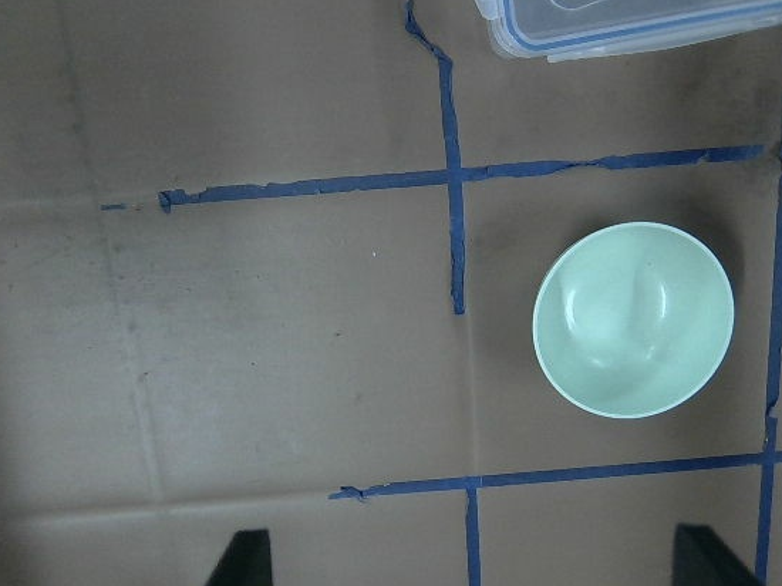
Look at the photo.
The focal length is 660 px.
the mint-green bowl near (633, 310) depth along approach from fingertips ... 0.333 m
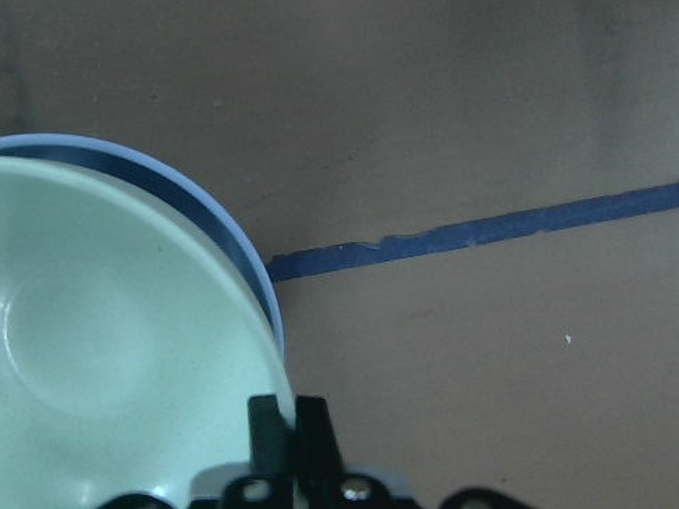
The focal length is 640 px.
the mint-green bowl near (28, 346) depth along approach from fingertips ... 0.045 m
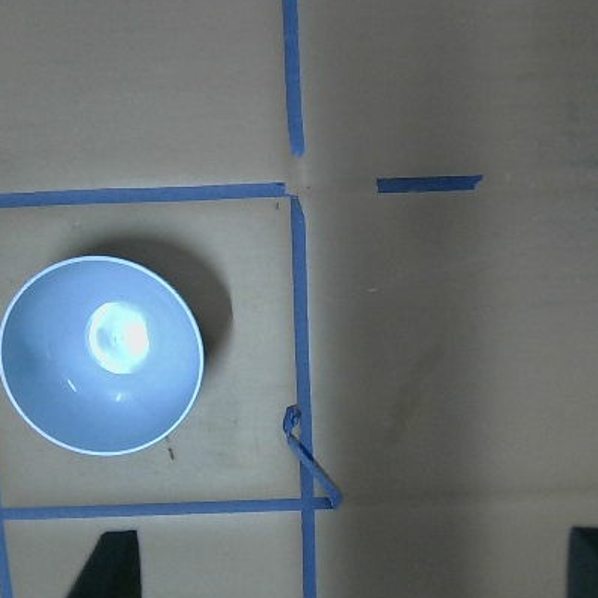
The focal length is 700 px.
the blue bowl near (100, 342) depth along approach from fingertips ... 0.350 m
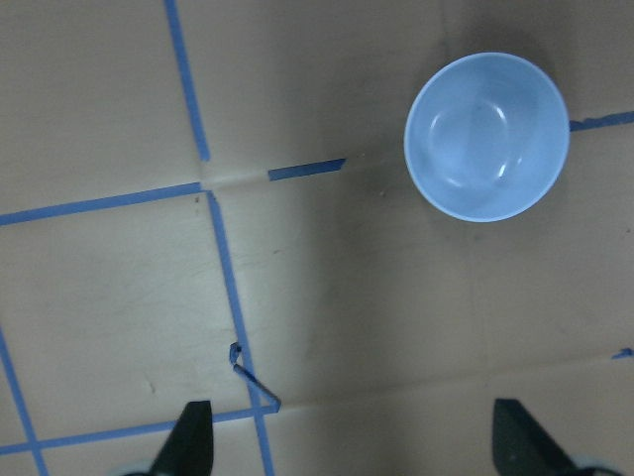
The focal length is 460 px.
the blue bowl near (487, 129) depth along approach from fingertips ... 0.277 m
